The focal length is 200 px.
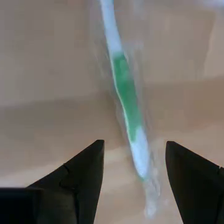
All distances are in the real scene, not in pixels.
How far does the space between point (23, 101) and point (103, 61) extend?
4.9cm

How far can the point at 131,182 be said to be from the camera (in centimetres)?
17.6

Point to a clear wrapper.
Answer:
(126, 99)

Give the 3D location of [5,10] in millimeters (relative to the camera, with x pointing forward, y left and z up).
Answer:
(87, 46, 44)

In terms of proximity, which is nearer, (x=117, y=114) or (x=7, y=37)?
(x=7, y=37)

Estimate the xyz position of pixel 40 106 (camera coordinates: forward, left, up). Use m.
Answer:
(0.113, 0.040, 0.003)

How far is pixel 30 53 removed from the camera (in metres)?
0.098

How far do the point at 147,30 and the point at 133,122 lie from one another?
0.059 m

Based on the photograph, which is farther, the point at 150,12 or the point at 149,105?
the point at 149,105

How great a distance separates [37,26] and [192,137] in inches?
5.86

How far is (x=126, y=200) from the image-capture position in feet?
0.610

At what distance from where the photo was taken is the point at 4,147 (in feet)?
0.382

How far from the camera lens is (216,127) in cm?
18.4

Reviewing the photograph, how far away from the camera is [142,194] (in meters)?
0.191

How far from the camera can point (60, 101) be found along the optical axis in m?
0.116

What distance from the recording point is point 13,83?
0.102 metres

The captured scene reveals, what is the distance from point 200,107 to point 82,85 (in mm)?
101
